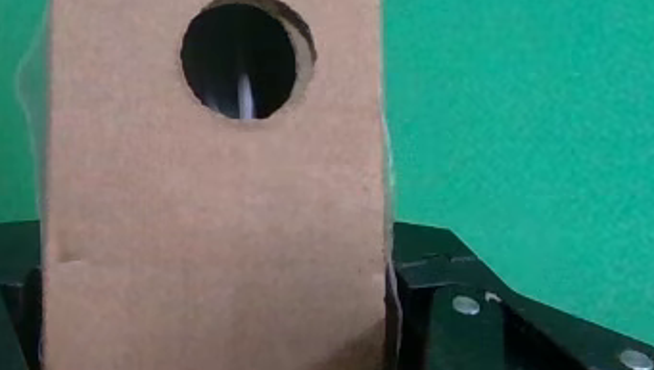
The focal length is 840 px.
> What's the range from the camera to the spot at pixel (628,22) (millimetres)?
about 433 mm
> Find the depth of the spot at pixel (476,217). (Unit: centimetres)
about 41.1 cm
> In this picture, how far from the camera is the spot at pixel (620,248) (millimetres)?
about 423 mm
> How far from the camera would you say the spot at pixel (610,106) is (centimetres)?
about 42.8 cm
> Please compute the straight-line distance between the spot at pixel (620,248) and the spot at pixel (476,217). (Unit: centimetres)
about 6.9 cm
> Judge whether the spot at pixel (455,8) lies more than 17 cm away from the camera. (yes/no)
yes
